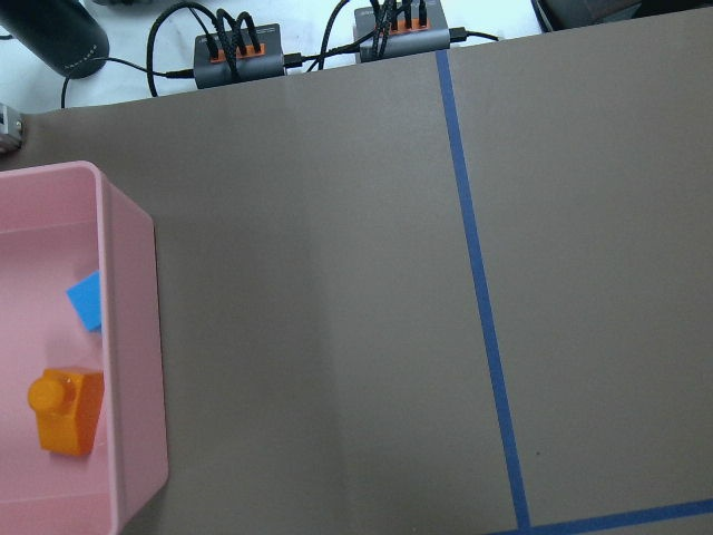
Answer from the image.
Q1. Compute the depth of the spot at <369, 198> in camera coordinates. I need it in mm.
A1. 434

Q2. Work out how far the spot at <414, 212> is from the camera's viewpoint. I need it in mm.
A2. 431

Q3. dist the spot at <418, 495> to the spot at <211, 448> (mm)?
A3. 166

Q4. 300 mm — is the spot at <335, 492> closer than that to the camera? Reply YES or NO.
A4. NO

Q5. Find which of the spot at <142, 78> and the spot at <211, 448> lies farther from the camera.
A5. spot at <142, 78>

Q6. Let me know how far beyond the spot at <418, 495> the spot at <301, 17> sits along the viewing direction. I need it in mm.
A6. 183

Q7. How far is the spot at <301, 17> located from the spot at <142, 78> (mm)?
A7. 191

